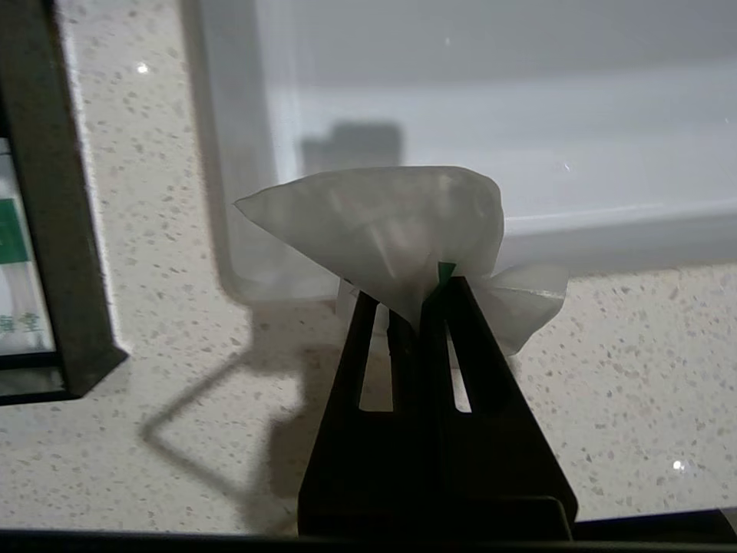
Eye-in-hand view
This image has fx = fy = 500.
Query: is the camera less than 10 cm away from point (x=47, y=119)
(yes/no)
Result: no
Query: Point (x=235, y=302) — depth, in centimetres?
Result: 24.2 cm
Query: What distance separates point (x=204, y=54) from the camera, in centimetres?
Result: 23.9 cm
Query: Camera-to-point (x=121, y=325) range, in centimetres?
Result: 24.3 cm
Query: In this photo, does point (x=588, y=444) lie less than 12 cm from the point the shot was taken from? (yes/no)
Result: no
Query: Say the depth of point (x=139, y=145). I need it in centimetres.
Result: 23.0 cm
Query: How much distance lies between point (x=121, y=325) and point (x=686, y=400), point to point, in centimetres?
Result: 28.4 cm
